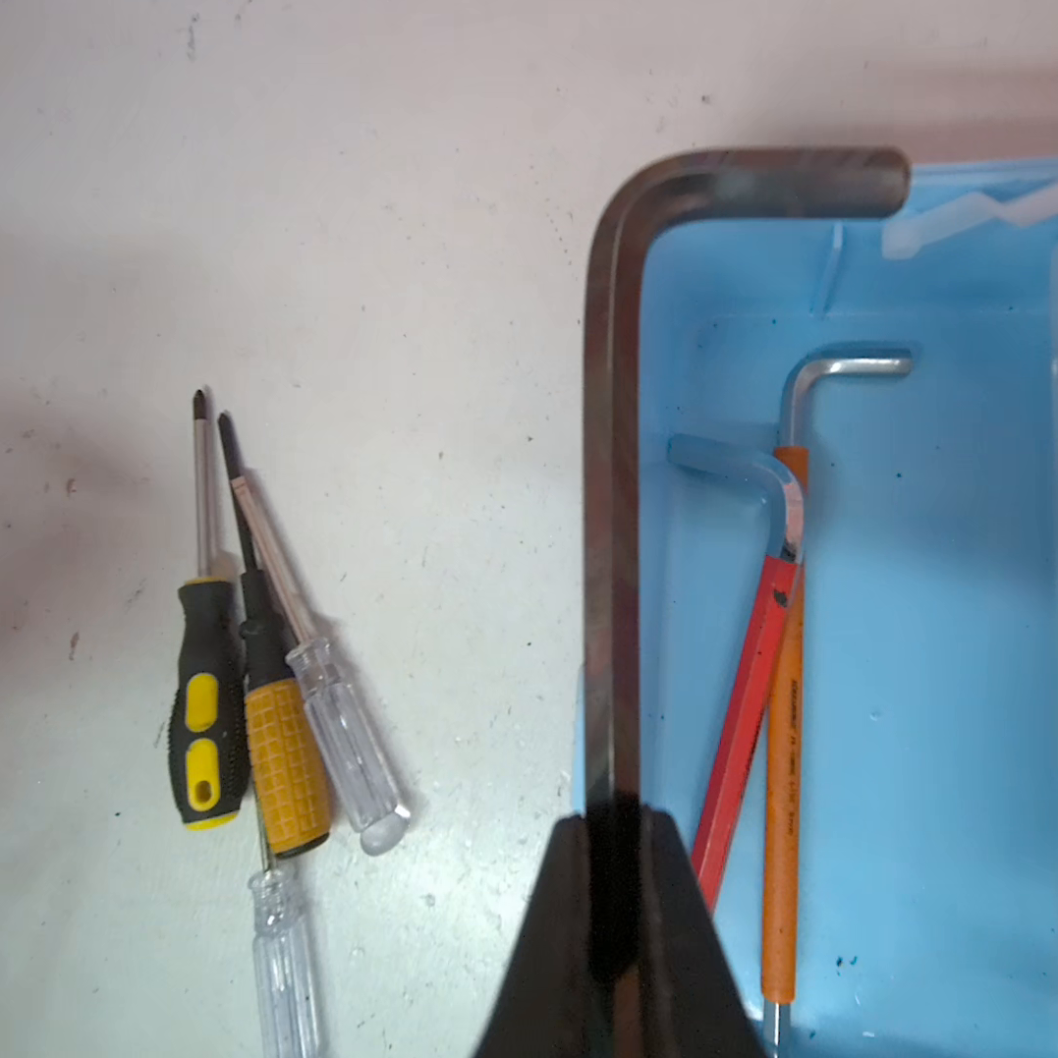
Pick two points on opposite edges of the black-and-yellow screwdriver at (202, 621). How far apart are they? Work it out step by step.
True size ≈ 15.5 cm
Edges: (193, 401), (211, 827)
Size in the image = √((211 - 193)² + (827 - 401)²) = 426 px
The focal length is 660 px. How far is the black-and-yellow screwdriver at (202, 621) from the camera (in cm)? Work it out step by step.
Depth = focal length · true size / size in the image = 660 · 15.5 / 426 = 24.0 cm
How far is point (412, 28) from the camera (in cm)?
28.2
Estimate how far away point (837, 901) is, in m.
0.21
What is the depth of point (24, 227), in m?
0.32
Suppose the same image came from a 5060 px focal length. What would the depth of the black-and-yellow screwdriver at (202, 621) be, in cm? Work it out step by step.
Depth = focal length · true size / size in the image = 5060 · 15.5 / 426 = 184.1 cm
